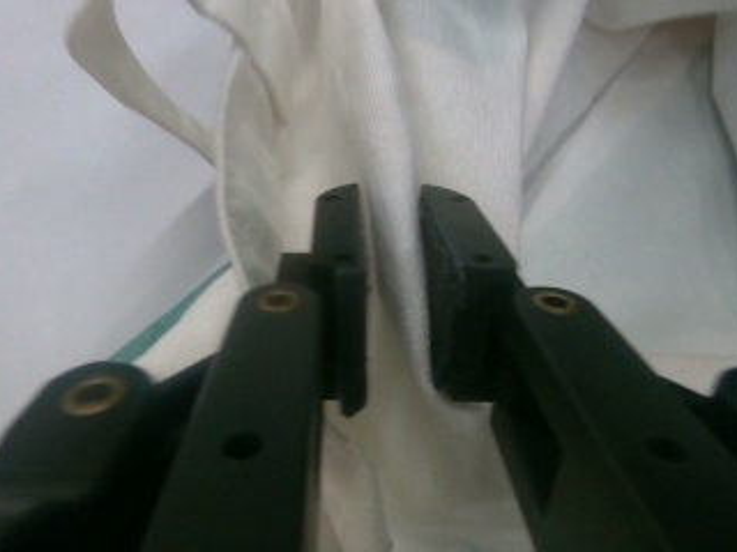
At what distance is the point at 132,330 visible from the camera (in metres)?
0.16

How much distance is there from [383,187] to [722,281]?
0.417ft

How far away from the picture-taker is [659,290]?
160 millimetres

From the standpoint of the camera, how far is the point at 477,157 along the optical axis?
0.12m

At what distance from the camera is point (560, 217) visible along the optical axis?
0.17m

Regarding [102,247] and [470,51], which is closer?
[470,51]

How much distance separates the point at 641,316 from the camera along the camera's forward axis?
0.516 feet

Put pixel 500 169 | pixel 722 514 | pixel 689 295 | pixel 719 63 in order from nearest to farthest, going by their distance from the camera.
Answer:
1. pixel 722 514
2. pixel 500 169
3. pixel 689 295
4. pixel 719 63

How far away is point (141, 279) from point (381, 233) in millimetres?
104

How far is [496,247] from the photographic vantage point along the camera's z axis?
8.8 cm

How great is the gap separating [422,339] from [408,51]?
0.08 m

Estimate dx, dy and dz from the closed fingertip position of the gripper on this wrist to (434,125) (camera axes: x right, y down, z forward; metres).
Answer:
(0.014, -0.033, 0.016)

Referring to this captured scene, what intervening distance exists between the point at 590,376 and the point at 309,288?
0.04 m

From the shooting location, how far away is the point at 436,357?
93 millimetres

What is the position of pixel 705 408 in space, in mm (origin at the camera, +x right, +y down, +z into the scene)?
(45, 18, 67)

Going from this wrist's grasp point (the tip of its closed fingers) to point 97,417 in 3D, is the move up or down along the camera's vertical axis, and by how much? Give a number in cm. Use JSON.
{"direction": "down", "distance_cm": 2.2}

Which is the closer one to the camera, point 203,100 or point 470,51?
point 470,51

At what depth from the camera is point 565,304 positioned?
0.08 meters

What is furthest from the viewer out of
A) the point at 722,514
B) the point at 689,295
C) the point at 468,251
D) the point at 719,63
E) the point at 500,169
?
the point at 719,63

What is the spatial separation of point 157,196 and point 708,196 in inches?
7.74

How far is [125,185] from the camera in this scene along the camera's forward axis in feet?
0.61

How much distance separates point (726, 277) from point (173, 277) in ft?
0.61

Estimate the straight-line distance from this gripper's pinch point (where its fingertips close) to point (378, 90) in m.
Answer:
0.04

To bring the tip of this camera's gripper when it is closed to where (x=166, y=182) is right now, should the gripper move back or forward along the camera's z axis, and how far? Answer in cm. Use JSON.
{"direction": "forward", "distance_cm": 7.8}

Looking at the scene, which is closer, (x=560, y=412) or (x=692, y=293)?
(x=560, y=412)

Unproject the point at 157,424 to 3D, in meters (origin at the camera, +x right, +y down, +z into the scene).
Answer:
(-0.028, 0.019, 0.064)

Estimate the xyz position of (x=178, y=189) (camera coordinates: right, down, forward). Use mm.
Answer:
(-71, -32, 184)
